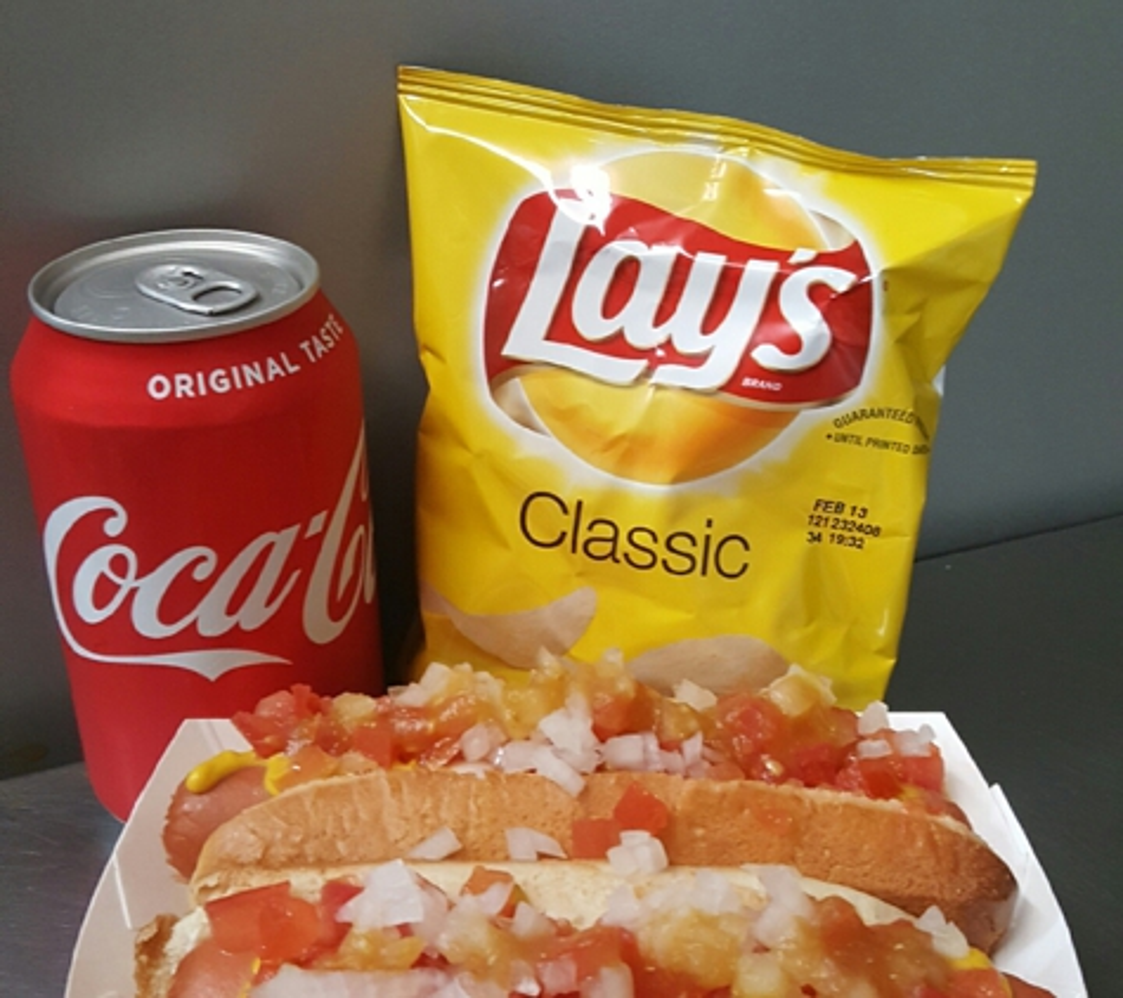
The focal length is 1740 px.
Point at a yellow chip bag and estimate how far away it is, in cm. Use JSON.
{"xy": [679, 381], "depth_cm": 34.2}
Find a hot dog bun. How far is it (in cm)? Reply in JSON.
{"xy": [592, 774], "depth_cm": 31.4}
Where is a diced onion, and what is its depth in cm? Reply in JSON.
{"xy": [388, 899], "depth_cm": 28.6}
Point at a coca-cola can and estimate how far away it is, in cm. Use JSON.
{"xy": [197, 485], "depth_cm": 31.2}
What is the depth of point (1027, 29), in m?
0.390
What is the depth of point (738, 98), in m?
0.372
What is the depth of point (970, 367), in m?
0.435
